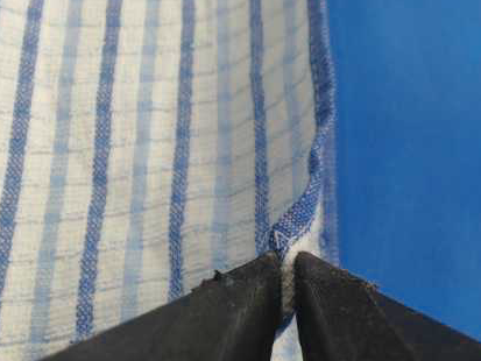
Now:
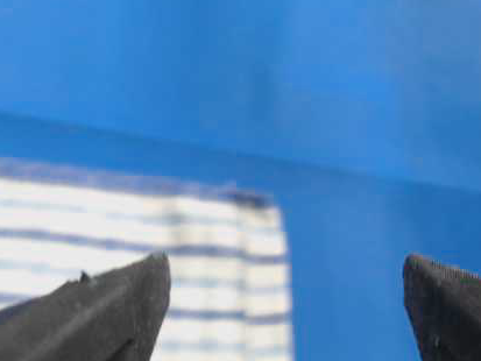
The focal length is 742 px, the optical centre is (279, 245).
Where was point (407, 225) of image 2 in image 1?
out of view
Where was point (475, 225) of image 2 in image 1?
out of view
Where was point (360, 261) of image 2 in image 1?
out of view
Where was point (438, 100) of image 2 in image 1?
out of view
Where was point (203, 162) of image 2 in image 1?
out of view
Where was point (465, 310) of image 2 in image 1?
on the gripper
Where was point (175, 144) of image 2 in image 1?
out of view
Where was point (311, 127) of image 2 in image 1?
out of view
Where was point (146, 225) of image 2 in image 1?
out of view
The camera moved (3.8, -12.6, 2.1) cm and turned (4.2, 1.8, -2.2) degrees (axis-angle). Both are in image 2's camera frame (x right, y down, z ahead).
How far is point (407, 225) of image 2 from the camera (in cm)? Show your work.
In image 1: out of view, so can't triangulate
Depth ~ 34.7 cm
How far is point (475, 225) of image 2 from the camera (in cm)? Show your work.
In image 1: out of view, so can't triangulate
Depth ~ 35.9 cm
